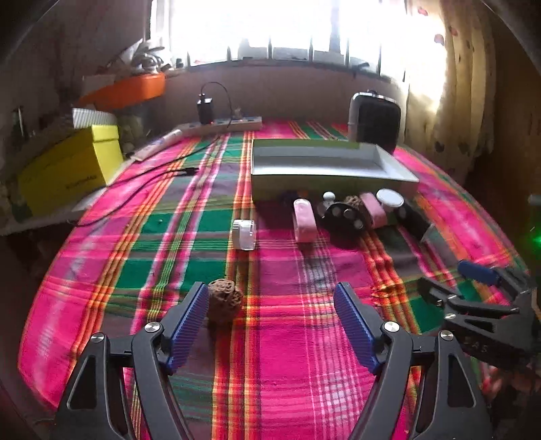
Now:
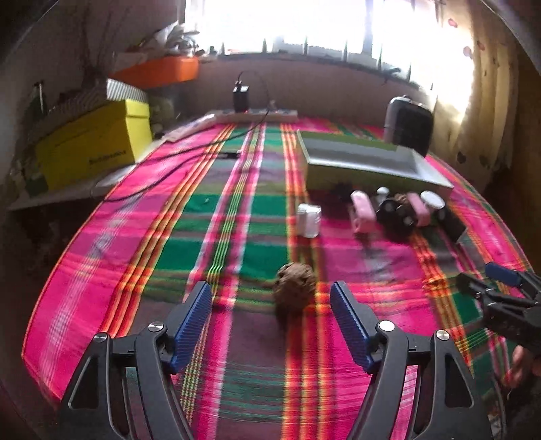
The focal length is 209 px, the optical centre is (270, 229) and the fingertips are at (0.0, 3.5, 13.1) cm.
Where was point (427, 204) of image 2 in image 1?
[384, 203]
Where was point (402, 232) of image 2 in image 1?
[352, 236]
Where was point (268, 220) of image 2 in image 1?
[212, 236]
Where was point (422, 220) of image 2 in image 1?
[378, 221]
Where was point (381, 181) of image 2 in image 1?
[337, 184]
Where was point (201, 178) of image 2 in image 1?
[159, 198]
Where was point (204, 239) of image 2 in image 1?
[155, 258]
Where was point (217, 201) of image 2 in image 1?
[169, 221]
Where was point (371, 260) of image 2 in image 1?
[311, 269]
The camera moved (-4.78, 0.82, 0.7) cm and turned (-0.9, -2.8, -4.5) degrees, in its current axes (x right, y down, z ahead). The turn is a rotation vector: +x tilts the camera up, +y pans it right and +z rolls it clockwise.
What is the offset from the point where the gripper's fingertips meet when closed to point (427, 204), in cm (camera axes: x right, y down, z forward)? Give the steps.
Match in image 1: (384, 203)
Lens distortion: too large to triangulate
Depth by eye: about 19.5 cm
Right of the camera: about 18.6 cm
Down from the camera: about -3.0 cm
From the fingertips = (right, down, depth) - fingertips = (18.6, -3.0, 19.5) - (0.0, 3.5, 13.1) = (18.6, -6.5, 6.4) cm
Between the fingers? no
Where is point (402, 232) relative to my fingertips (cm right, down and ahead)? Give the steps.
Match in image 1: (352, 236)
Lens distortion: too large to triangulate
Depth by eye: about 18.5 cm
Right of the camera: about 13.6 cm
Down from the camera: about 0.3 cm
From the fingertips = (right, down, depth) - fingertips = (13.6, 0.3, 18.5) - (0.0, 3.5, 13.1) = (13.6, -3.2, 5.4) cm
Between the fingers? no
